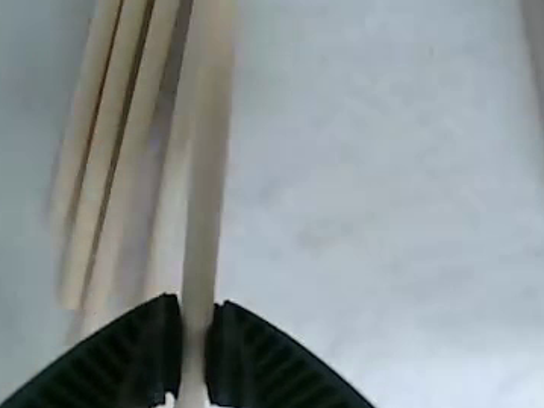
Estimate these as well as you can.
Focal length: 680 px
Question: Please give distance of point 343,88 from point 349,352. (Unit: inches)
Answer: That's roughly 2.5 inches.

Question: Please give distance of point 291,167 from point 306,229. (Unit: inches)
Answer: That's roughly 0.6 inches.

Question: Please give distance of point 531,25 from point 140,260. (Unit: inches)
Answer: That's roughly 4.1 inches.

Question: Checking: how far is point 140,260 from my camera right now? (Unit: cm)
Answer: That's 16.2 centimeters.

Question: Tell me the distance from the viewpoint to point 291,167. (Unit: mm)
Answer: 162 millimeters, roughly.

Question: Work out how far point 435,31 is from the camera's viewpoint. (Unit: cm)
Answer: Its depth is about 15.9 centimeters.

